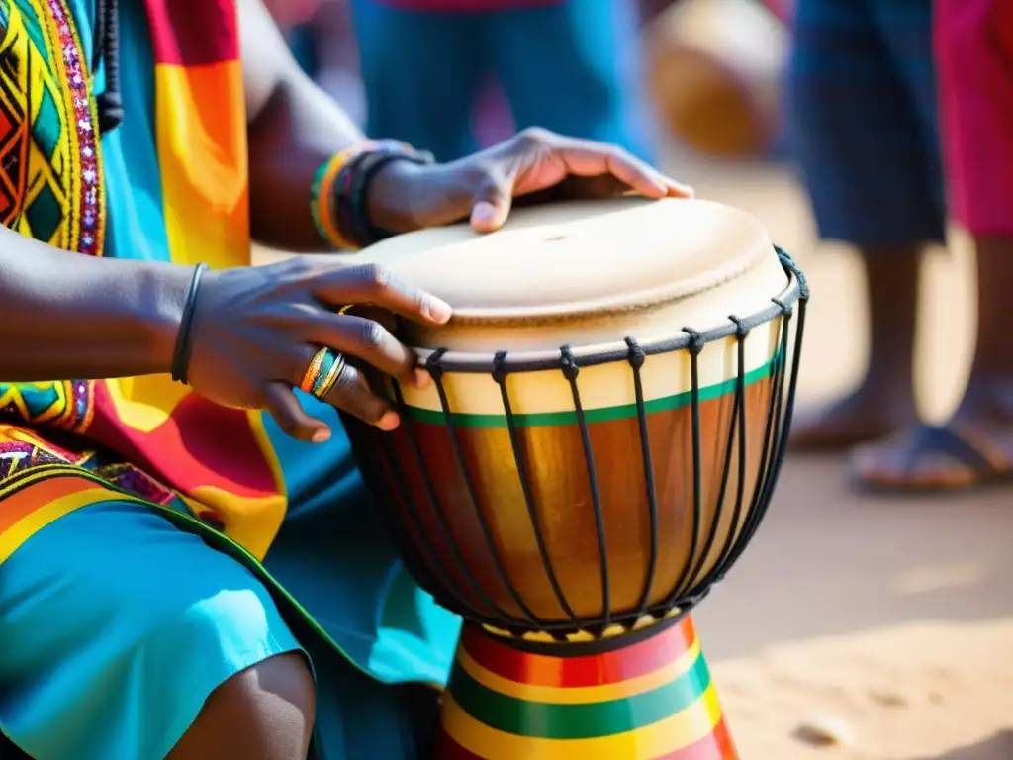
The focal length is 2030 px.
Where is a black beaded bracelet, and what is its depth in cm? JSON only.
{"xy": [186, 329], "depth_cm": 123.6}
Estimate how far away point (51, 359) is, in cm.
124.4
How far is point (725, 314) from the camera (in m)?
1.282
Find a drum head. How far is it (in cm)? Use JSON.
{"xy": [589, 267], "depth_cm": 127.4}
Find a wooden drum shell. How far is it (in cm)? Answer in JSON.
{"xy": [538, 470], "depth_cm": 128.8}
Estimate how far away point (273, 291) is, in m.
1.234
